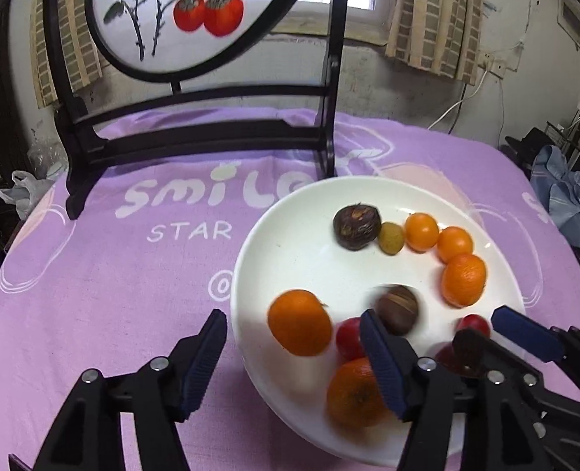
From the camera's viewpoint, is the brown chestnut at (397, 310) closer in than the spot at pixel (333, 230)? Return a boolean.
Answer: True
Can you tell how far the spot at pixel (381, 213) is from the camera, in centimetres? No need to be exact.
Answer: 24 cm.
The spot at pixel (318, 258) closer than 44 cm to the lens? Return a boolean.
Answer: True
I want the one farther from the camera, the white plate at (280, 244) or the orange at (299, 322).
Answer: The white plate.
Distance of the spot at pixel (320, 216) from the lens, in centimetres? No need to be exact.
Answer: 23 cm.
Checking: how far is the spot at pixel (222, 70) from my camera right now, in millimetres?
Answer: 724 mm.
